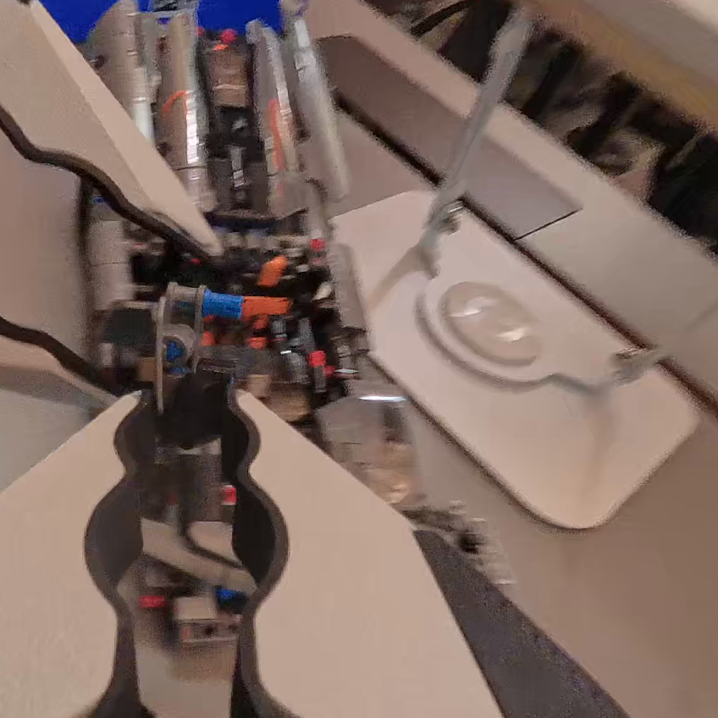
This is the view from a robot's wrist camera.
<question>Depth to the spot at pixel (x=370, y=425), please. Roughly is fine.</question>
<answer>27 cm</answer>
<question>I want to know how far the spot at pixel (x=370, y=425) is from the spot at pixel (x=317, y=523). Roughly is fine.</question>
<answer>18 cm</answer>
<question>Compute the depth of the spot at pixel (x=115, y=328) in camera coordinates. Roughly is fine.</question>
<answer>24 cm</answer>
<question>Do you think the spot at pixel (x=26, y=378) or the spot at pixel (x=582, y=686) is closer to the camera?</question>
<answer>the spot at pixel (x=582, y=686)</answer>
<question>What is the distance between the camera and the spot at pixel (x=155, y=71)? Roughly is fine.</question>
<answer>32 cm</answer>
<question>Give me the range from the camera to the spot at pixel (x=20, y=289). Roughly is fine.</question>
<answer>31 cm</answer>
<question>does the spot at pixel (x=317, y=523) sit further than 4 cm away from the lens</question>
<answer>yes</answer>
